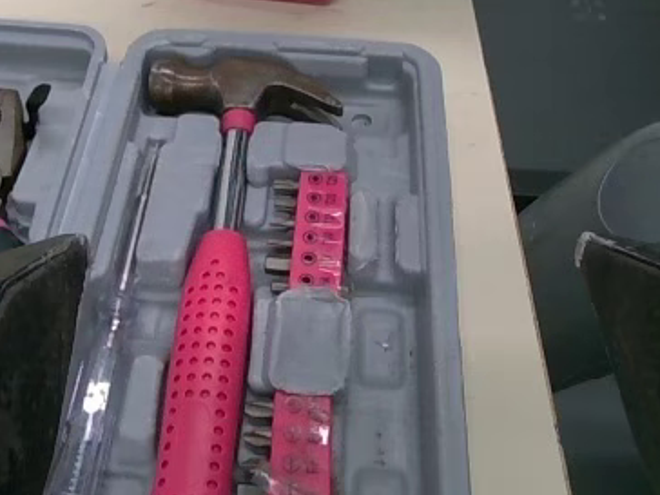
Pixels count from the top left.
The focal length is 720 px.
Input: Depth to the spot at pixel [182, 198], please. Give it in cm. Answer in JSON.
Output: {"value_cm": 23.0}
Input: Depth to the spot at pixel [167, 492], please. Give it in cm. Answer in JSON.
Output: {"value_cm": 18.4}
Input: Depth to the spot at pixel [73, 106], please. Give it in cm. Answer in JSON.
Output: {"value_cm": 24.8}
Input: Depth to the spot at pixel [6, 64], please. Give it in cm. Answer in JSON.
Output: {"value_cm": 27.1}
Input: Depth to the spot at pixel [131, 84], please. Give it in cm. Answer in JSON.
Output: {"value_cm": 25.1}
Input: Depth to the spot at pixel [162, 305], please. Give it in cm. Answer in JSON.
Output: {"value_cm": 22.4}
